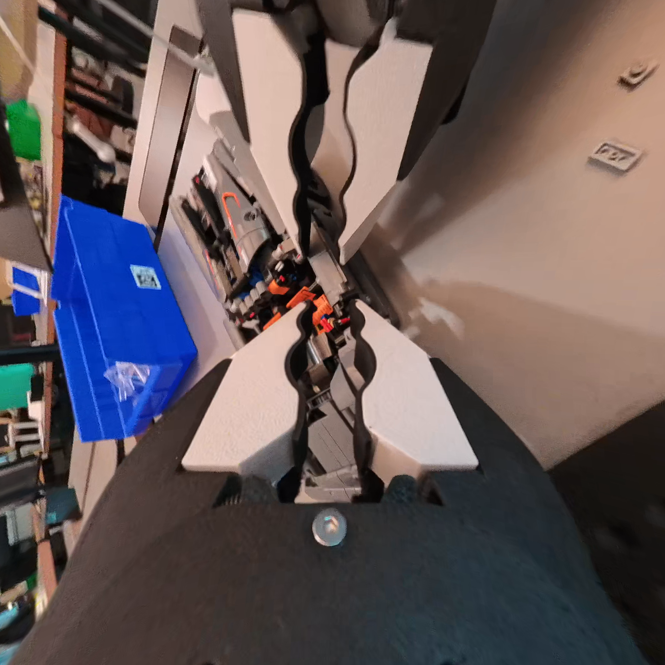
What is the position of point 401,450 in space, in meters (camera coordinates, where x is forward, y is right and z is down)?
(0.065, 0.016, 0.028)

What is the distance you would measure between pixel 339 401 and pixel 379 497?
0.064 m

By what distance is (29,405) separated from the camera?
84.44 inches

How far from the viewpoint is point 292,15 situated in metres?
0.097

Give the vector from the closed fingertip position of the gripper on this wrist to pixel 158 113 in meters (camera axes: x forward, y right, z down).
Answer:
(0.260, -0.257, -0.307)

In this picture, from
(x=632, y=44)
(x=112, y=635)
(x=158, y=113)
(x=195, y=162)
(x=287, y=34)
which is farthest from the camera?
(x=158, y=113)

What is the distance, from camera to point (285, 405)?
0.253 feet

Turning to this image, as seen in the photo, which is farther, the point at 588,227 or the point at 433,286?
the point at 433,286

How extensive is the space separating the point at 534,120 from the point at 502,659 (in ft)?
0.657

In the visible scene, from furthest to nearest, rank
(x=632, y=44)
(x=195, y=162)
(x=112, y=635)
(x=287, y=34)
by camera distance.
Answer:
(x=195, y=162)
(x=632, y=44)
(x=287, y=34)
(x=112, y=635)

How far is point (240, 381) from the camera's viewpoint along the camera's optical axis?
0.085 metres

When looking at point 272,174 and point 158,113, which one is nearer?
point 272,174

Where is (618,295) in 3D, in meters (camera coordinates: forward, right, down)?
(0.127, 0.130, -0.017)

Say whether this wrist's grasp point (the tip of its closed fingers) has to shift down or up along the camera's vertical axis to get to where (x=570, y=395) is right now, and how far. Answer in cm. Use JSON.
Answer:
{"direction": "down", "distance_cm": 4.7}

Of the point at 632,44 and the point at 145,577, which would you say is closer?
the point at 145,577

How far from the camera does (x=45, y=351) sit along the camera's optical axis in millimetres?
736

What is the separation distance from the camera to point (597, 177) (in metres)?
0.129

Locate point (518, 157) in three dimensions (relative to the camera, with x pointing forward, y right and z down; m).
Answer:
(0.147, 0.098, -0.092)

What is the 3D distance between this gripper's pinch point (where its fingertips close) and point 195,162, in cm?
33.3

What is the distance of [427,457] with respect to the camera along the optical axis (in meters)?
0.064

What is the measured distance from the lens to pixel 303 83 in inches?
4.00

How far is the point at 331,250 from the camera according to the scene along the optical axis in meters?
0.172

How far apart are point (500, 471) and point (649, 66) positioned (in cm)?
17.6

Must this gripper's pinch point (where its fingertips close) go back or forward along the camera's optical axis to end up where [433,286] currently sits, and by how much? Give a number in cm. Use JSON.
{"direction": "forward", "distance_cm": 2.7}

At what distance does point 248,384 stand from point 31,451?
630.2 centimetres

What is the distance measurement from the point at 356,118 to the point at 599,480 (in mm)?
184

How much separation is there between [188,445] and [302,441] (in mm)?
27
